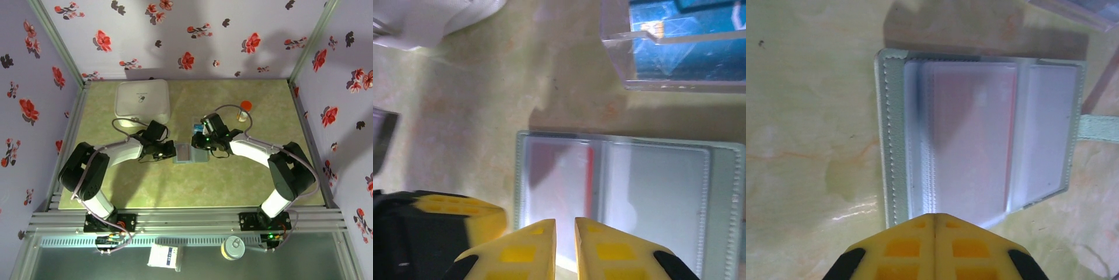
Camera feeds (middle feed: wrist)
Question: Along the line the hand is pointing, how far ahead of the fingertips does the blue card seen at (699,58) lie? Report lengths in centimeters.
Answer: About 5.1cm along the axis.

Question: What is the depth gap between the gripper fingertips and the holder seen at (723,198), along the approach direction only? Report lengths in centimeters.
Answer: 2.4cm along the approach axis.

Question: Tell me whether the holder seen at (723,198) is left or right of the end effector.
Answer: Right.

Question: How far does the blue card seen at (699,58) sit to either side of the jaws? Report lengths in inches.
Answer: Approximately 2.7in to the right.

